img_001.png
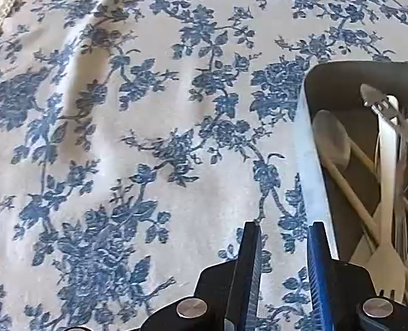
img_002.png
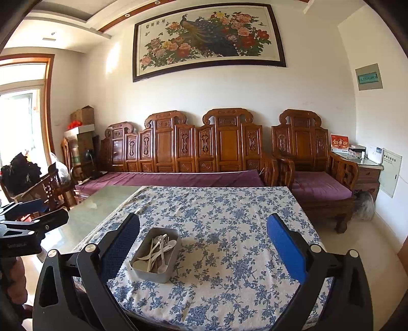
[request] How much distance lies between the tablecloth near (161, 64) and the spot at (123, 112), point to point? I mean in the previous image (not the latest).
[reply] The tablecloth near (161, 64) and the spot at (123, 112) are 5.6 cm apart.
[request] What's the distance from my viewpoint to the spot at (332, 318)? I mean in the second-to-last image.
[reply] The spot at (332, 318) has a depth from the camera of 7.9 cm.
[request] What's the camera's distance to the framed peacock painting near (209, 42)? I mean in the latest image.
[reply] The z-distance from the camera to the framed peacock painting near (209, 42) is 131.0 cm.
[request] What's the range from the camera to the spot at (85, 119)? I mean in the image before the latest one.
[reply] In camera coordinates, the spot at (85, 119) has a depth of 29.2 cm.
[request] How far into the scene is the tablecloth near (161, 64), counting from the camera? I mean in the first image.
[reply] The tablecloth near (161, 64) appears at a camera distance of 31.8 cm.
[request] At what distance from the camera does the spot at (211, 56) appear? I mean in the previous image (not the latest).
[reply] The picture puts the spot at (211, 56) at a depth of 32.0 cm.
